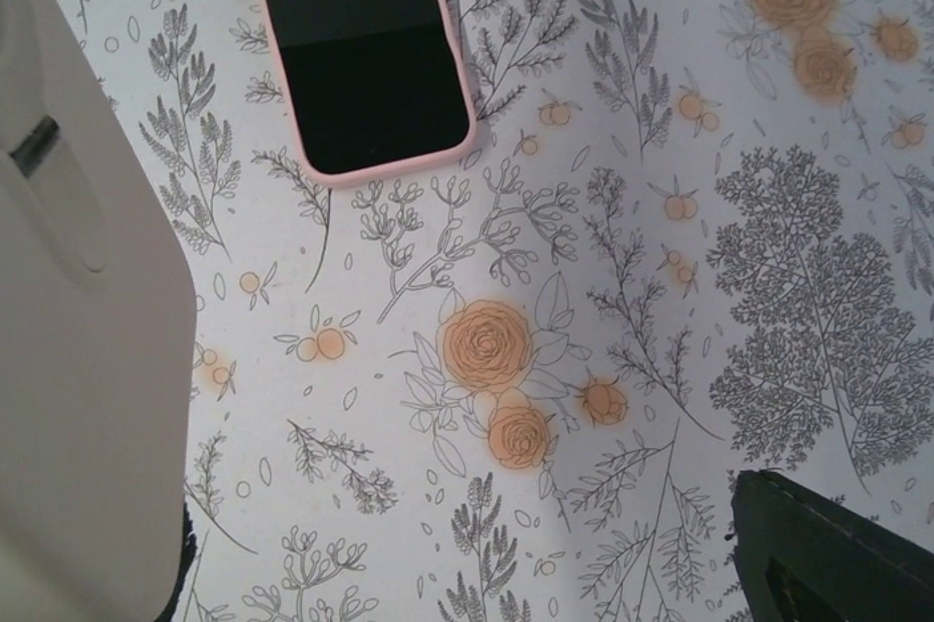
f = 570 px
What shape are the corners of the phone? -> The corners of the phone are rounded.
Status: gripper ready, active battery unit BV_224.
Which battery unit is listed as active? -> BV_224
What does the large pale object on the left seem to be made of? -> Smooth plastic, it seems.
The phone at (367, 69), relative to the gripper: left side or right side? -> Left, judging by the image.
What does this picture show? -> A phone in a pink case lies on a white surface printed with grey plants and orange flowers, with a pale object at the left and a dark one at the lower right.
